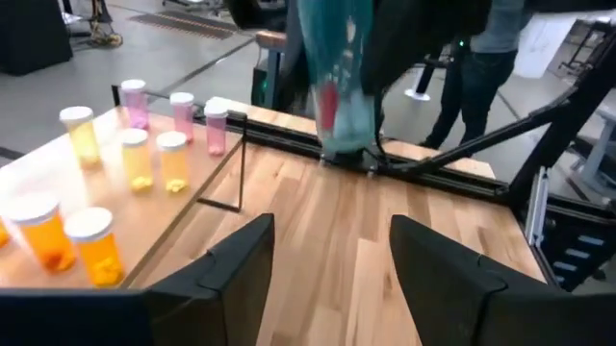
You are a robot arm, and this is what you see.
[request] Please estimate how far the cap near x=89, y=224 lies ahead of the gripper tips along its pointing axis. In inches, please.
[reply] Around 3.3 inches to go.
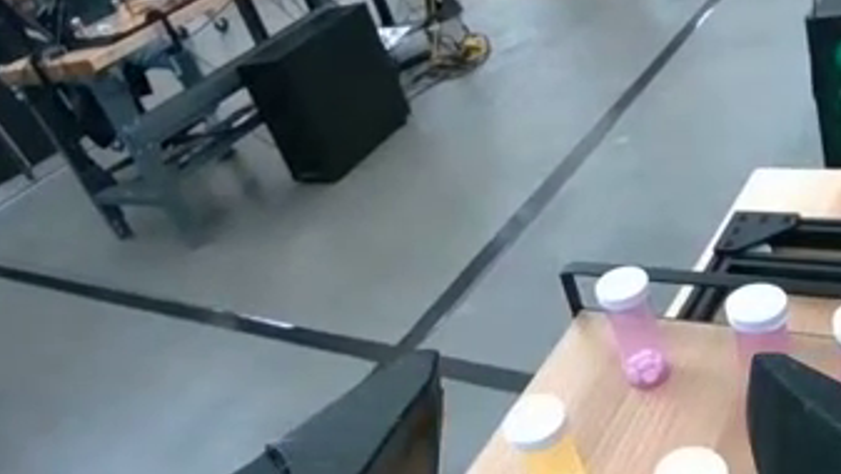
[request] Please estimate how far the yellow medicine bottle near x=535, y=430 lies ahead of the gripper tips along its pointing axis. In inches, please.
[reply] Around 7.4 inches to go.
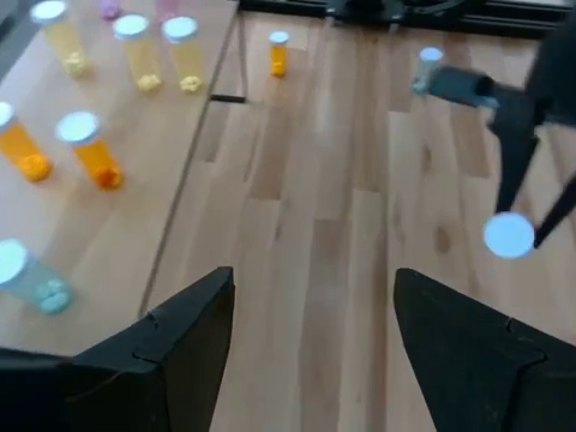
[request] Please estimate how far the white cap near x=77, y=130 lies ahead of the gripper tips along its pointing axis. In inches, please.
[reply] Around 6.3 inches to go.
